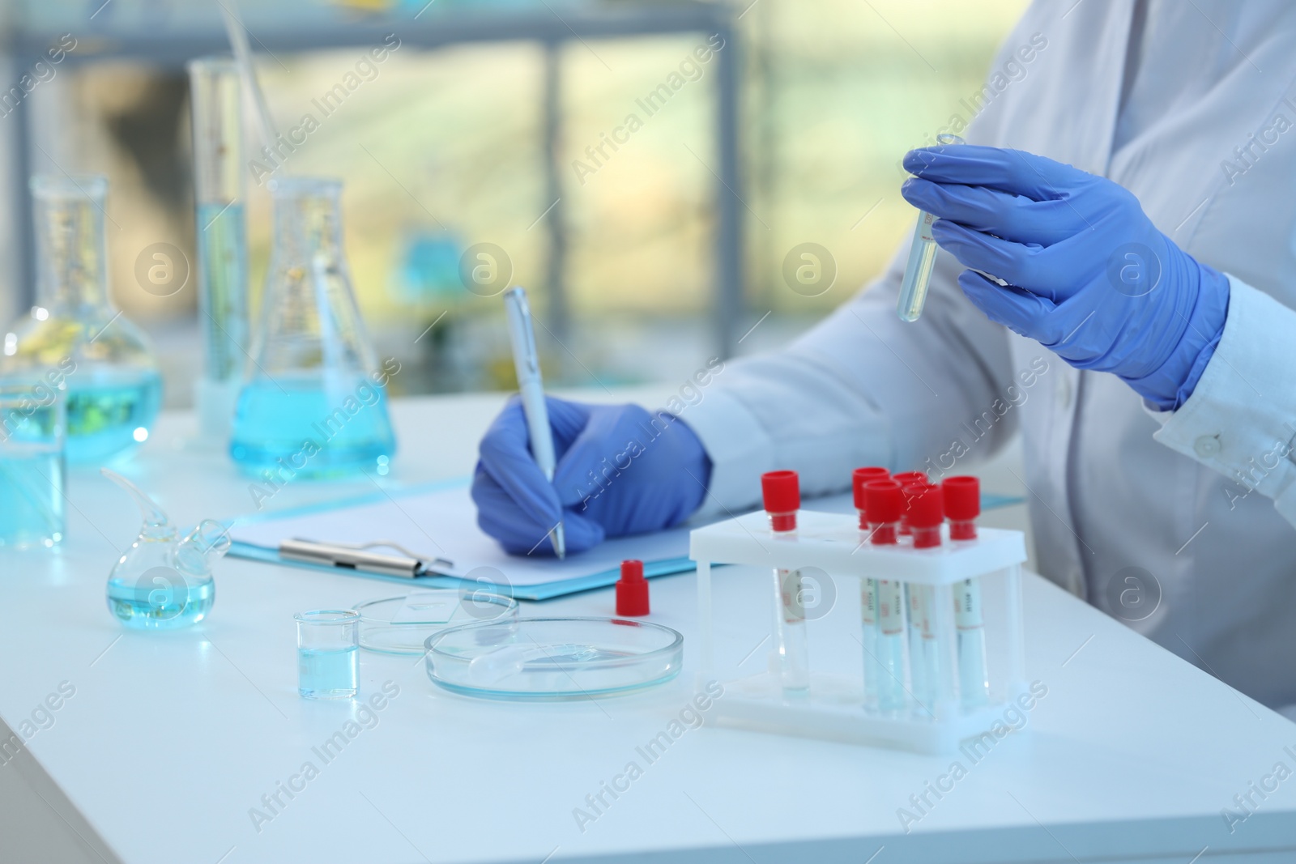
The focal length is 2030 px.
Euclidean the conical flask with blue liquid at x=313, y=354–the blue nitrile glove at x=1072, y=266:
18.4 inches
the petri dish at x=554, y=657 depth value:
34.3 inches
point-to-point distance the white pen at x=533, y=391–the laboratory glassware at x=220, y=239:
12.4 inches
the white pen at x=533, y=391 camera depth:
41.6 inches
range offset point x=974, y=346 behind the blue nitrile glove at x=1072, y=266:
13.6 inches
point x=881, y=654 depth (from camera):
31.7 inches
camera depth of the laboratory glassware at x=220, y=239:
50.1 inches
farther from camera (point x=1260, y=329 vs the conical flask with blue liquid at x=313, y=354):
the conical flask with blue liquid at x=313, y=354
